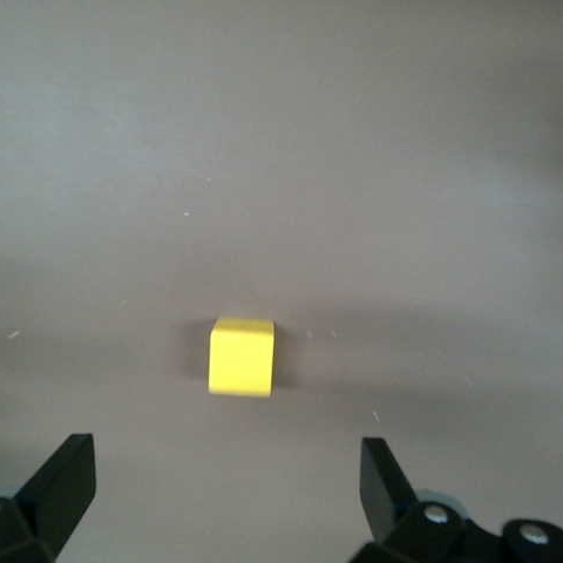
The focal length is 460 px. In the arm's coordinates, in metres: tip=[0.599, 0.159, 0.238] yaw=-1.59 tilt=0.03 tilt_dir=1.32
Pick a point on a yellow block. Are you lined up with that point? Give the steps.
Yellow block: pixel (242, 343)
Spot straight below the gripper: (252, 333)
Gap right in the image ≈ -0.008 m
Gap up in the image ≈ -0.007 m
Image right, in the arm's axes = (cos(yaw), sin(yaw)) = (cos(-1.59), sin(-1.59)) = (-0.019, -1.000)
Image up, in the arm's axes = (-sin(yaw), cos(yaw)) = (1.000, -0.019)
Move = gap right * image right + gap up * image up = -0.008 * (-0.019, -1.000) + (-0.007) * (1.000, -0.019) = (-0.007, 0.008) m
Target = tip + move = (0.599, 0.159) + (-0.007, 0.008) = (0.592, 0.167) m
Length of the move = sqrt((-0.007)^2 + 0.008^2) = 0.011 m
Lined up (within 0.02 m)? 0.011 < 0.02, so yes
